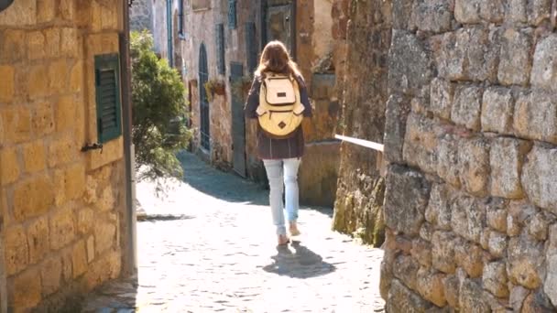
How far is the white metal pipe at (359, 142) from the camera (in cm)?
586.5
